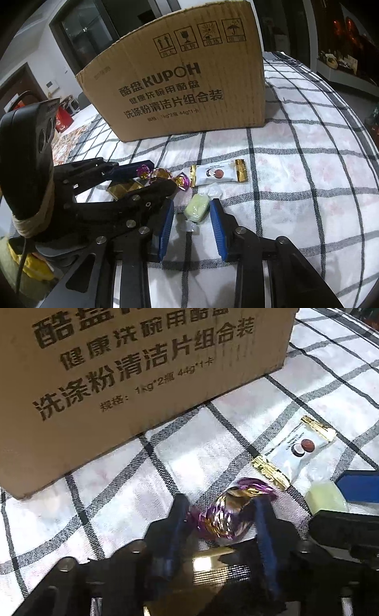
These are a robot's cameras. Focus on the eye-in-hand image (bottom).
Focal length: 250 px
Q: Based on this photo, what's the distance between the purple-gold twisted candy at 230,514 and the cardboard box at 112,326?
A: 10.0 cm
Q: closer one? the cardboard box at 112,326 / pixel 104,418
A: The cardboard box at 112,326
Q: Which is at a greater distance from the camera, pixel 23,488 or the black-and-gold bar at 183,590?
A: Pixel 23,488
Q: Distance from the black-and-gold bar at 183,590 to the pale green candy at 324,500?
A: 8.3 cm
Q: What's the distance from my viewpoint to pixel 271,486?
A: 13.2 cm
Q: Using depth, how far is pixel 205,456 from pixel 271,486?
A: 4.3 cm
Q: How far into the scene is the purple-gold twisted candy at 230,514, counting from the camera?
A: 11.0 cm
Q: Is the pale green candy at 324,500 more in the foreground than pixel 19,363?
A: No
